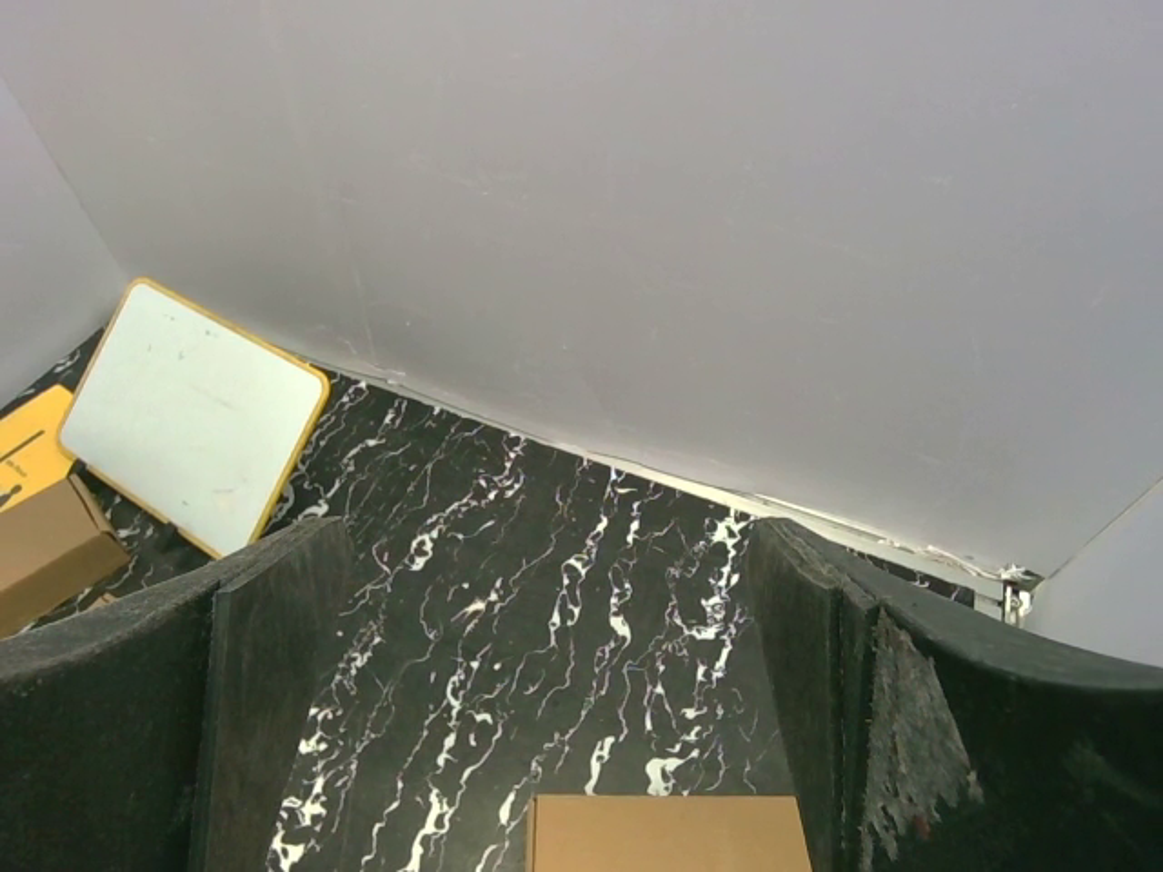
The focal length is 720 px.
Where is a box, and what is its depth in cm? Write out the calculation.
Position in the image: (59, 540)
Edges: (12, 509), (65, 598)
Apparent size = √((65 - 12)² + (598 - 509)²) = 104 px
Actual size ≈ 10.4 cm
Depth = focal length × actual size / apparent size = 720 × 10.4 / 104 = 72.0 cm
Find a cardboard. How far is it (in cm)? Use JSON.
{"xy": [33, 462], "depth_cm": 78.1}
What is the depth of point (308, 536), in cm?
12.5
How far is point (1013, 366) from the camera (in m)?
0.574
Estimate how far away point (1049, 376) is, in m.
0.567
